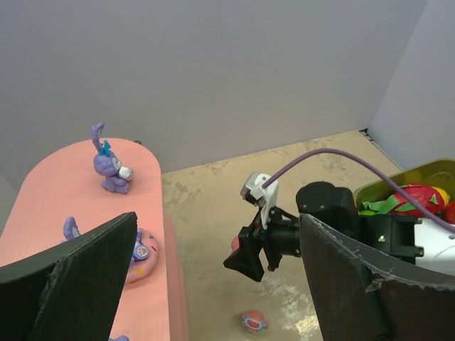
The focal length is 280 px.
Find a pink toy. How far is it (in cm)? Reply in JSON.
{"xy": [253, 320], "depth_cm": 54.0}
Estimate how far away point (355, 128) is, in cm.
105.4
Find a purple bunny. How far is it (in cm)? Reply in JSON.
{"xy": [108, 166], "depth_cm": 33.1}
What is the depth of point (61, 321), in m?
0.081
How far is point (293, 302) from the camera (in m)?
0.618
